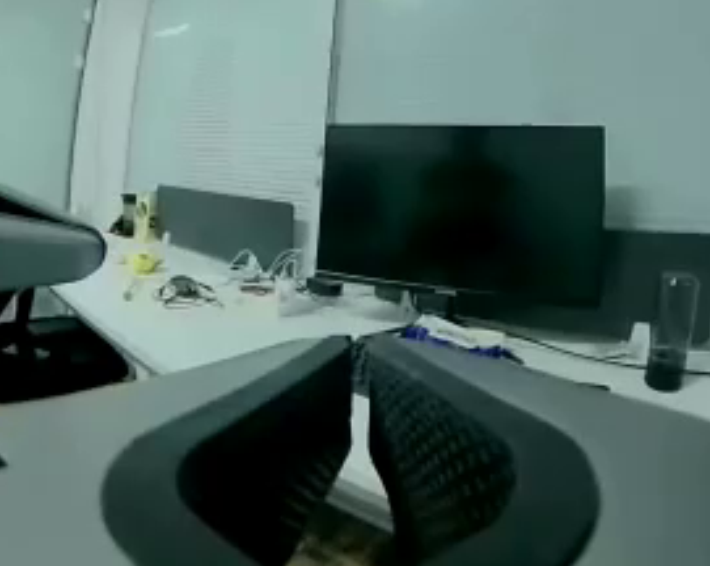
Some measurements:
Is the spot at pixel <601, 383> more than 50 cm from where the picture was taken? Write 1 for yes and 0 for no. 1
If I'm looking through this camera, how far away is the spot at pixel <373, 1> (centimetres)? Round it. Approximately 98 cm.
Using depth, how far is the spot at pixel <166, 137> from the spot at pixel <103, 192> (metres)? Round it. Approximately 0.81 m.
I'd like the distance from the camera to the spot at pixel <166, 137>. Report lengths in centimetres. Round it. Approximately 166 cm.
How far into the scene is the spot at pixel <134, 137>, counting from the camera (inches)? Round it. Approximately 72 in.
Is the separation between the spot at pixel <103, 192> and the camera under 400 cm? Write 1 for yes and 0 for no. 1
